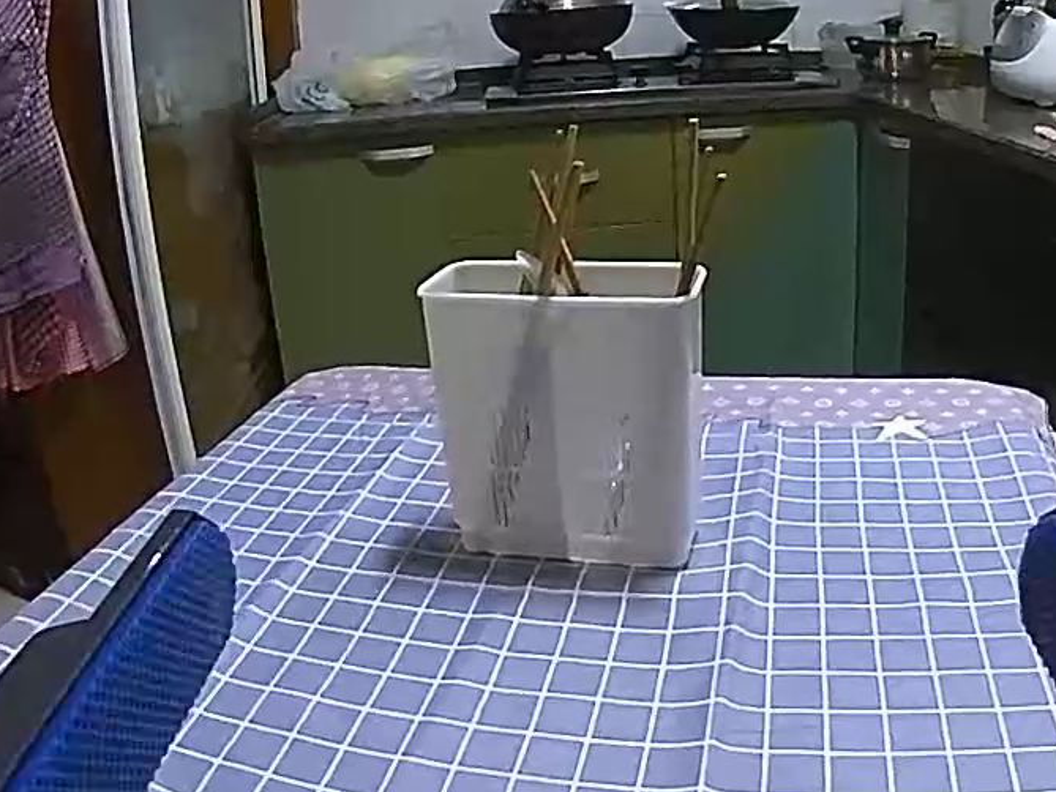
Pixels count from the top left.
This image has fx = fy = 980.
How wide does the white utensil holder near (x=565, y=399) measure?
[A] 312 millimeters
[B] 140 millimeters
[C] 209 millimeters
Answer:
B
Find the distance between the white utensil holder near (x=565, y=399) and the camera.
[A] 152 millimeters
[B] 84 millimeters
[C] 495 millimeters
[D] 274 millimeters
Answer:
C
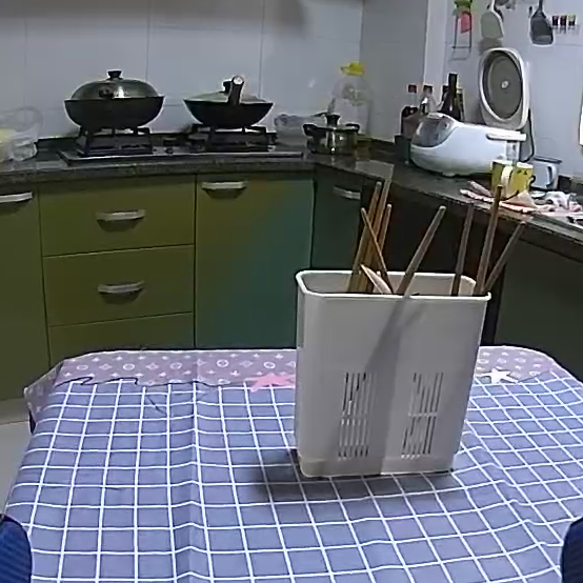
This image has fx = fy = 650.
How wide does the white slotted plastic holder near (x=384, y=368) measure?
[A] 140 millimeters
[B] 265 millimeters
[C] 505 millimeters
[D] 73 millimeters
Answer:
A
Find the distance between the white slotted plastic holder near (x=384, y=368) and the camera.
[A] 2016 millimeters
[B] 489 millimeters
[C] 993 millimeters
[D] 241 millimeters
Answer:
B
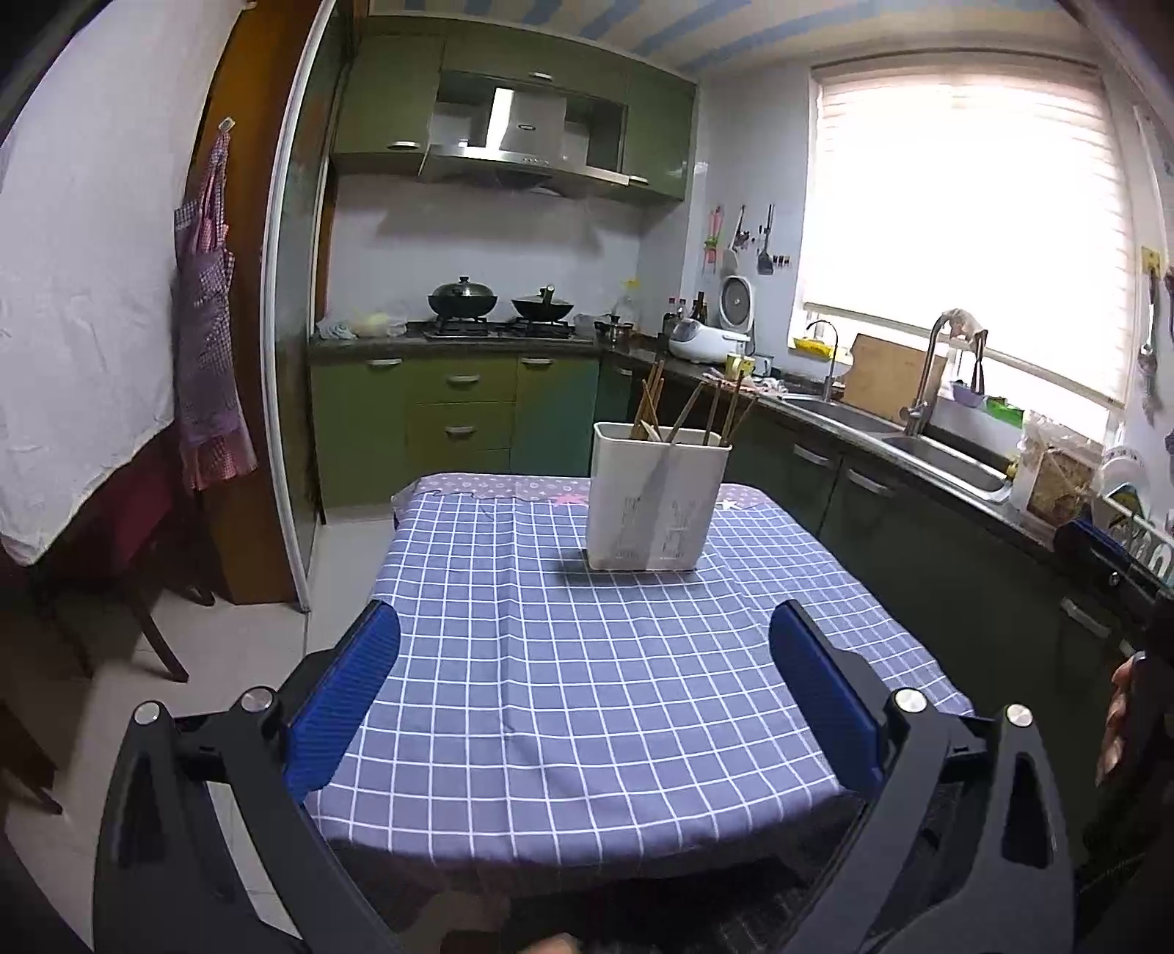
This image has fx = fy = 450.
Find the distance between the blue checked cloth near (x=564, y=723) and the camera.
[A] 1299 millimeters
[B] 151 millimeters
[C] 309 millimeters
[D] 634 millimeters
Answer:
C
